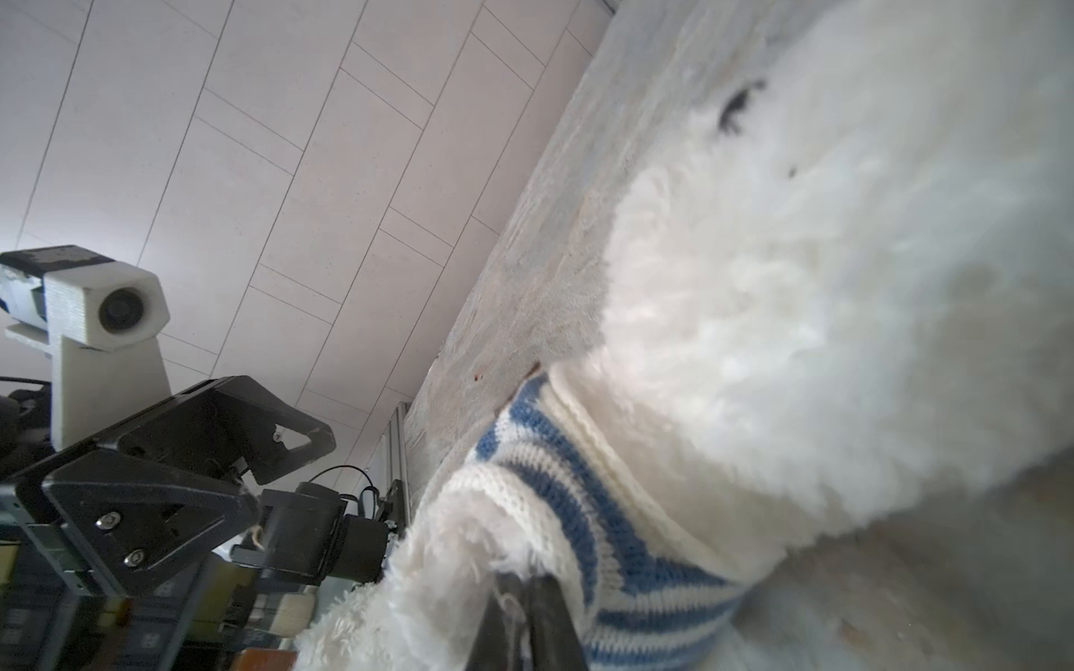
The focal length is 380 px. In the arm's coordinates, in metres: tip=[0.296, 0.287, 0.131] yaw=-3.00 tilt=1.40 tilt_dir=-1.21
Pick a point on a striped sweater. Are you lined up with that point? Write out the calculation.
Striped sweater: at (658, 599)
Spot straight below the gripper: (750, 646)
Offset right in the picture ~ 0.015 m (measured parallel to the ground, though from here the point appears left of the landing spot)
Offset up in the picture ~ -0.002 m
Picture right, in the arm's axes = (cos(yaw), sin(yaw)) = (cos(-3.00), sin(-3.00)) = (-0.990, -0.141)
Picture up, in the arm's axes = (-sin(yaw), cos(yaw)) = (0.141, -0.990)
Move = offset right * picture right + offset up * picture up = 0.015 * (-0.990, -0.141) + (-0.002) * (0.141, -0.990) = (-0.015, 0.000) m
New position = tip + move = (0.296, 0.287) + (-0.015, 0.000) = (0.281, 0.287) m
Distance to move = sqrt((-0.015)**2 + 0.000**2) = 0.015 m
Lined up (within 0.02 m)? 0.015 < 0.02, so yes
